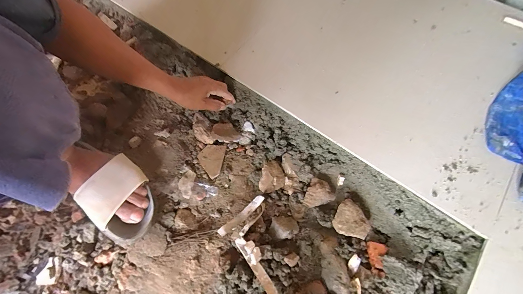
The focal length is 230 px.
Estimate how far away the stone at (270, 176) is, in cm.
48.1
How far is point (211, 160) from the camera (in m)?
0.502
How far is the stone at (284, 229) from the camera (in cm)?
44.9
